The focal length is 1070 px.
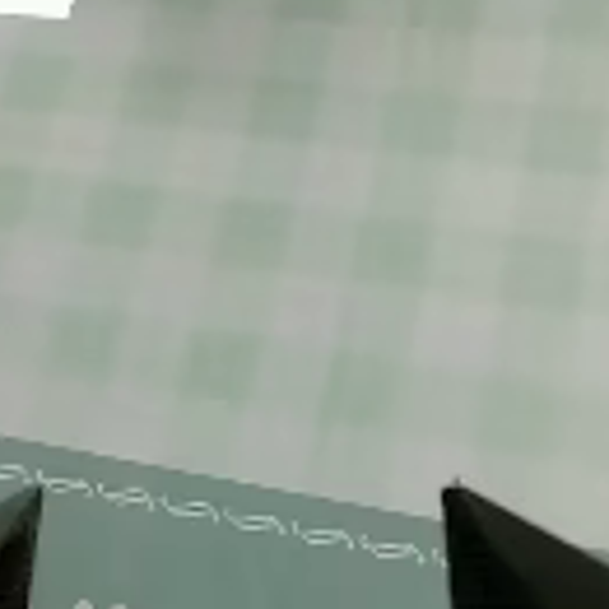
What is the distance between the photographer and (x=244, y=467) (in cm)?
55.5

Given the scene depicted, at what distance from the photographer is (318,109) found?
62.4 centimetres

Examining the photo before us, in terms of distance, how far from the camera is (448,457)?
1.786 feet

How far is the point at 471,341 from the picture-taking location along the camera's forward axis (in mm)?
563

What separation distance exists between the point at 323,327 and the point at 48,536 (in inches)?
7.21

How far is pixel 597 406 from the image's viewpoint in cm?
54.5

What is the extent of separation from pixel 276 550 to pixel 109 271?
18.5 cm

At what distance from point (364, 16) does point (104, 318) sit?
23.8 centimetres

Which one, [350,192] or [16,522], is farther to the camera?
[350,192]

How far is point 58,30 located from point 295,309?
0.811 feet

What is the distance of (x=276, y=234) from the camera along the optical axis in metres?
0.599

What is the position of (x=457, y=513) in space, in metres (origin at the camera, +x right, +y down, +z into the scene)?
(0.027, 0.037, 0.188)

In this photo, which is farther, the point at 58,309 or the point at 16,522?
the point at 58,309

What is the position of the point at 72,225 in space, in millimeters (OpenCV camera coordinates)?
(-136, -46, 617)

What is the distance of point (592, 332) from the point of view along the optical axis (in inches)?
21.96

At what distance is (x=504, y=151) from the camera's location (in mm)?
600

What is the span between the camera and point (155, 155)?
627 millimetres

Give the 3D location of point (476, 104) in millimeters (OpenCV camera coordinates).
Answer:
(97, -113, 612)

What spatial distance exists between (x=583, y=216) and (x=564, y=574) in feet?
1.469

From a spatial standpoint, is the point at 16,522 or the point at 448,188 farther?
the point at 448,188

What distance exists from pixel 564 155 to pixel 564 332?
0.103 metres
